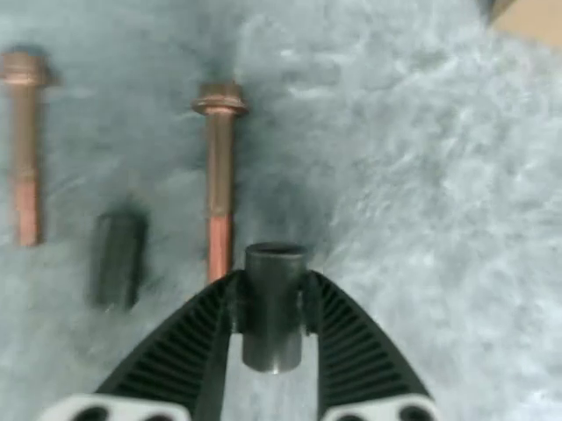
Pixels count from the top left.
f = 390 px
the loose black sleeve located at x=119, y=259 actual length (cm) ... 4.0
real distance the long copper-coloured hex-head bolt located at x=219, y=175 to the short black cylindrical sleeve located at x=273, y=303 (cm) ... 5.9
